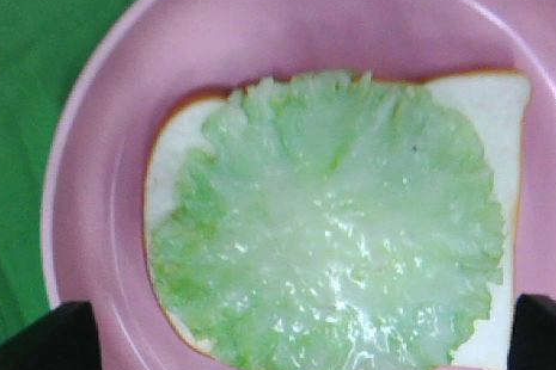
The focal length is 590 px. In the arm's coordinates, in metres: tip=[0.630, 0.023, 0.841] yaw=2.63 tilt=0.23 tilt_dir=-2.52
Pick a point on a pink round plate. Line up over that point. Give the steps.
Pink round plate: at (414, 1)
Spot straight below the gripper: (276, 242)
Error right in the picture ≈ 0.048 m
Error up in the picture ≈ 0.082 m
Picture right, in the arm's axes = (cos(yaw), sin(yaw)) = (cos(2.63), sin(2.63)) = (-0.872, 0.490)
Picture up, in the arm's axes = (-sin(yaw), cos(yaw)) = (-0.490, -0.872)
Move = error right × picture right + error up × picture up = 0.048 × (-0.872, 0.490) + 0.082 × (-0.490, -0.872) = (-0.082, -0.048) m
New position = tip + move = (0.630, 0.023) + (-0.082, -0.048) = (0.548, -0.025) m
Distance to move = √((-0.082)² + (-0.048)²) = 0.095 m
Already lined up (within 0.02 m)? 0.095 ≥ 0.02, so no
